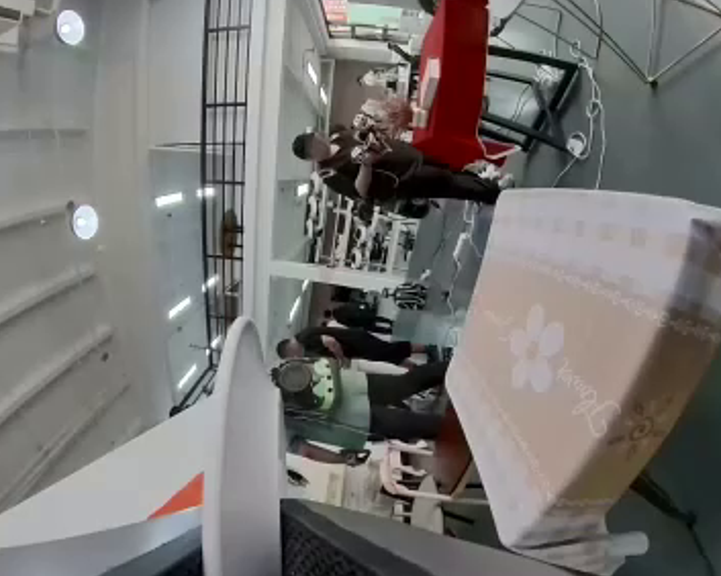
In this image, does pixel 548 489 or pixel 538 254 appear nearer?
pixel 548 489

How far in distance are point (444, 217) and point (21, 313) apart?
661.8 centimetres

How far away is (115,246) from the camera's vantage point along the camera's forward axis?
505.8 centimetres

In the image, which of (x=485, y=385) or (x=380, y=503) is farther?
(x=380, y=503)

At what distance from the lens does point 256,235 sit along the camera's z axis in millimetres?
4968

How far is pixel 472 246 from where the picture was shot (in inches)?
108.94

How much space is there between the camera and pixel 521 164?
6.691 feet

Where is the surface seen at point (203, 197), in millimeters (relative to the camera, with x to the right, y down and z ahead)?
(-2667, -1716, 5006)

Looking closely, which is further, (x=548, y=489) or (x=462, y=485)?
(x=462, y=485)

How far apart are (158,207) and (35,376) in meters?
4.206

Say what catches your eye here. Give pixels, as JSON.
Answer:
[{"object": "table", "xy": [597, 368]}, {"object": "plate", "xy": [244, 450]}]

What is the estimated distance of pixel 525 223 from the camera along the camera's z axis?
721mm

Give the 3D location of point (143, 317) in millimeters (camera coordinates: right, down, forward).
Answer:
(-4672, 491, 5640)

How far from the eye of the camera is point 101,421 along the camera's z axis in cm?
469.5

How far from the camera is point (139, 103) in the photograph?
167.66 inches

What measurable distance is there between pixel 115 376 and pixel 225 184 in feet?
16.135

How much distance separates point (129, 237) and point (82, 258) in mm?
1058

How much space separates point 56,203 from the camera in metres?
3.756
